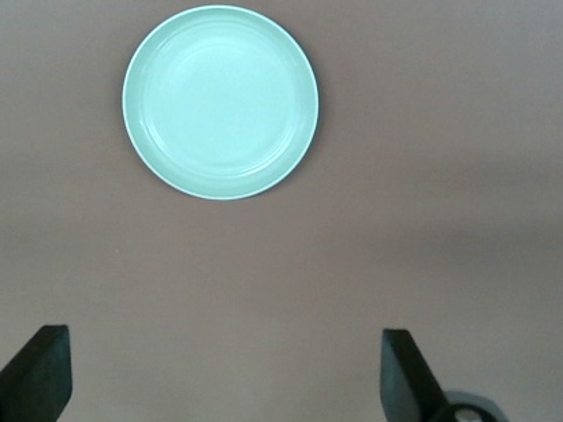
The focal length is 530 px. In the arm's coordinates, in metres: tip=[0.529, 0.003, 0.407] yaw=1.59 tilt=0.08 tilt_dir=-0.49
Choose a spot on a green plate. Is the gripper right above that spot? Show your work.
Green plate: pixel (220, 100)
Going straight down, the gripper lands at: (265, 135)
Gap right in the picture ≈ -0.047 m
Gap up in the picture ≈ 0.037 m
Picture right, in the arm's axes = (cos(yaw), sin(yaw)) = (cos(1.59), sin(1.59)) = (-0.019, 1.000)
Picture up, in the arm's axes = (-sin(yaw), cos(yaw)) = (-1.000, -0.019)
Move = gap right * picture right + gap up * picture up = -0.047 * (-0.019, 1.000) + 0.037 * (-1.000, -0.019) = (-0.036, -0.048) m
New position = tip + move = (0.529, 0.003) + (-0.036, -0.048) = (0.493, -0.045) m
Distance to move = sqrt((-0.036)^2 + (-0.048)^2) = 0.060 m
Lined up (within 0.02 m)? 0.060 >= 0.02, so no
